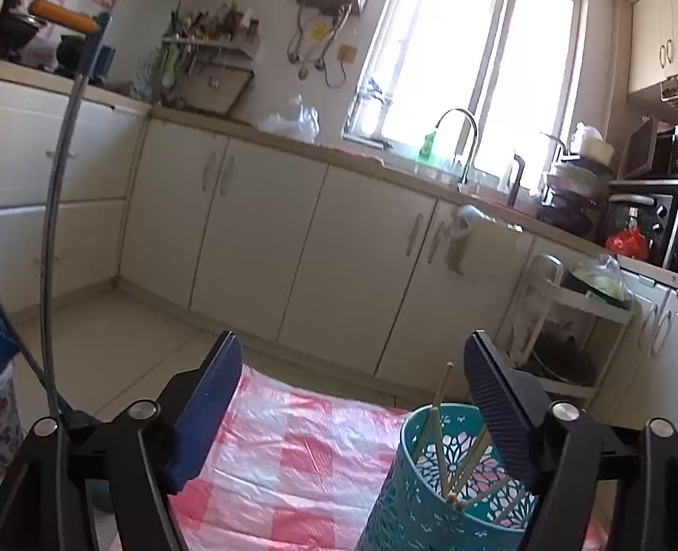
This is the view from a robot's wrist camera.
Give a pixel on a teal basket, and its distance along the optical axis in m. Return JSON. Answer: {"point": [437, 528], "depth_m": 0.17}
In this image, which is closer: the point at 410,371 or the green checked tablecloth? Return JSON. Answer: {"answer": null}
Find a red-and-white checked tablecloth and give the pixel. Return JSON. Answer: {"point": [282, 480]}
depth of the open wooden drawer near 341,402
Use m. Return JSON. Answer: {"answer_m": null}
